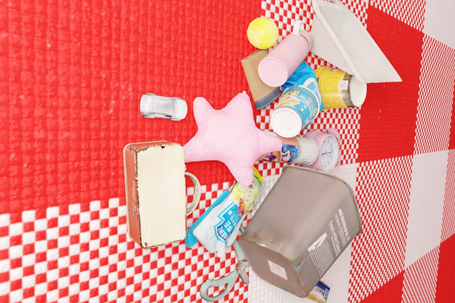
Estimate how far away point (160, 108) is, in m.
0.68
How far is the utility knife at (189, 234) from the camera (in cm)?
82.6
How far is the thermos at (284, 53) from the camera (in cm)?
89.1
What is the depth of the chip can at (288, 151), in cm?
93.3
